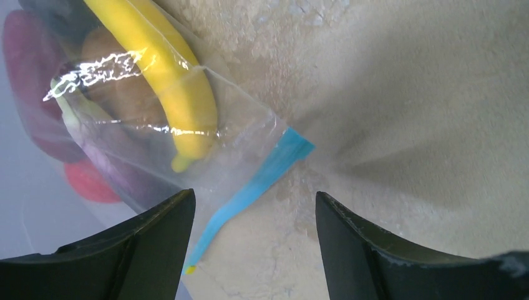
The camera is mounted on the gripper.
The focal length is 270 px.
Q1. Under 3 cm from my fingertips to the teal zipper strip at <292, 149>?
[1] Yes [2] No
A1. [2] No

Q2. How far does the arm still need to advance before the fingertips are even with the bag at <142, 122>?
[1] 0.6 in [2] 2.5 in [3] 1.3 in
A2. [2] 2.5 in

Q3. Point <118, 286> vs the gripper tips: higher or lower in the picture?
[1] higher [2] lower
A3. [2] lower

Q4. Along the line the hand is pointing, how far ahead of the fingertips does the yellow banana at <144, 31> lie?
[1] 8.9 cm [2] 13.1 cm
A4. [1] 8.9 cm

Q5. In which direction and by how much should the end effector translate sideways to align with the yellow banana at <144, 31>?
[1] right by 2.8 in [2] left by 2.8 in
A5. [2] left by 2.8 in

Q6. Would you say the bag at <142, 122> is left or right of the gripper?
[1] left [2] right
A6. [1] left

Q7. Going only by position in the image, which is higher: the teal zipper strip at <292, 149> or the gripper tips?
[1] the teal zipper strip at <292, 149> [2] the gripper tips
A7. [1] the teal zipper strip at <292, 149>

